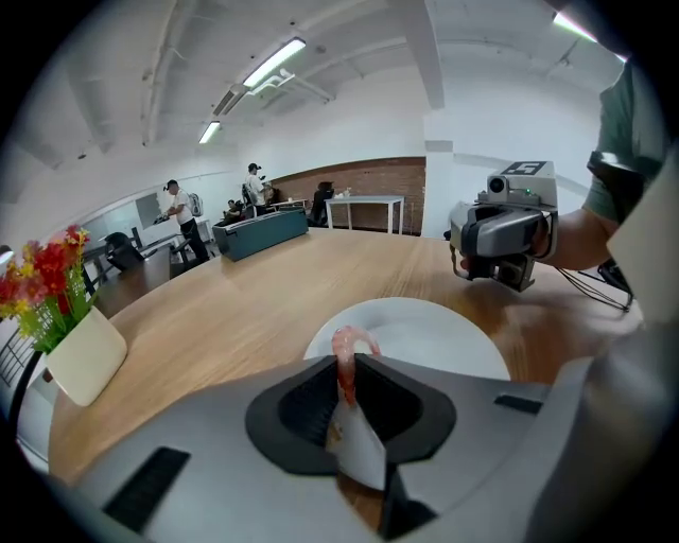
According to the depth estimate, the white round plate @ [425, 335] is 0.14 m from the camera.
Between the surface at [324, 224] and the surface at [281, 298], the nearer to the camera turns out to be the surface at [281, 298].
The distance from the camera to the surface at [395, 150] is 2.22 m.
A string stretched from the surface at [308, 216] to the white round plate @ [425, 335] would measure 2.98 m.
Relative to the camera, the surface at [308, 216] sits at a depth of 2.82 m.
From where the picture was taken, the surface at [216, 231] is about 0.34 m away.
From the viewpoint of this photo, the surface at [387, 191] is 2.74 m away.
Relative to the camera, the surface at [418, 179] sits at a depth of 2.36 m.
